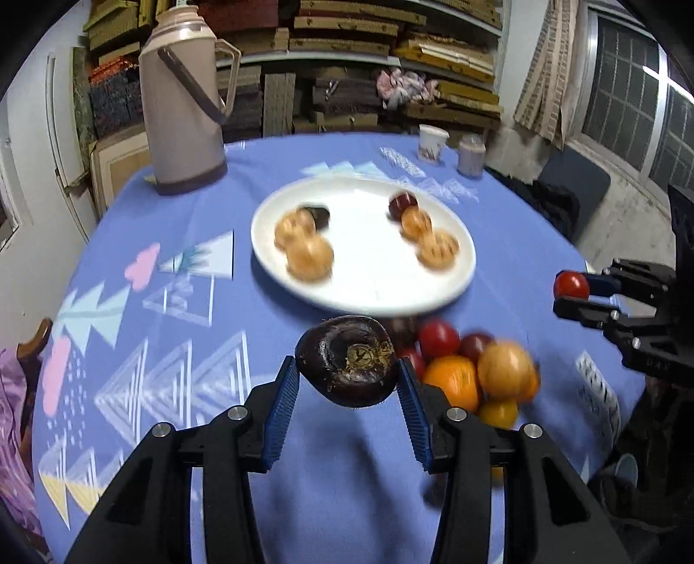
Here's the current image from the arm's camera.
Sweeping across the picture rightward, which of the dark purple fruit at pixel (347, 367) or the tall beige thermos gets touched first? The tall beige thermos
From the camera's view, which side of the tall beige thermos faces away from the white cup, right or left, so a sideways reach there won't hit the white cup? Left
